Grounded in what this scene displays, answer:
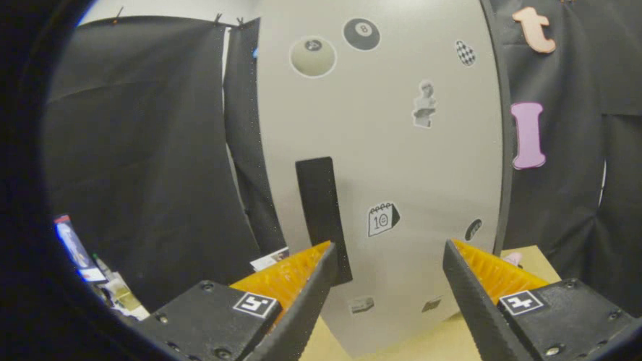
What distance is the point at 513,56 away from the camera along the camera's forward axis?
0.56 m

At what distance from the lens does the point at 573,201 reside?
571 millimetres

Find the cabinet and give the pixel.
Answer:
(499,129)

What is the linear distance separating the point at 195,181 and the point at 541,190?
61.62 inches

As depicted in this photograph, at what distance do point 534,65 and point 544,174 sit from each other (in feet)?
1.82

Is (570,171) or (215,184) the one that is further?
(215,184)

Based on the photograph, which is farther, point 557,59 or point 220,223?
point 220,223

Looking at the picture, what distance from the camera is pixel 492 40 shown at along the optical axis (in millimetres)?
250

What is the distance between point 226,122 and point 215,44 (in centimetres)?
51.5

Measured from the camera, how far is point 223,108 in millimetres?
1121

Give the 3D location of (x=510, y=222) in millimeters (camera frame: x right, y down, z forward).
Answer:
(826, 256, 779)

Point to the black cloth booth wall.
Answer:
(145, 158)

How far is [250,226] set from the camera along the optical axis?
121.0cm

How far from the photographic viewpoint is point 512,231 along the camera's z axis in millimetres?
784

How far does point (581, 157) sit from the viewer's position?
0.50m

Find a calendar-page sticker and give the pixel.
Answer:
(382,220)

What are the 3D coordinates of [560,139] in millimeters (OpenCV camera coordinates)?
(964, -159, 554)

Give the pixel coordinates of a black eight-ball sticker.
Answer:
[362,35]

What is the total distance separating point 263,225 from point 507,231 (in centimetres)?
122.5

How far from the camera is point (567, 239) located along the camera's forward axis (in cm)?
61.3

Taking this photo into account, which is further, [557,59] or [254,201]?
[254,201]
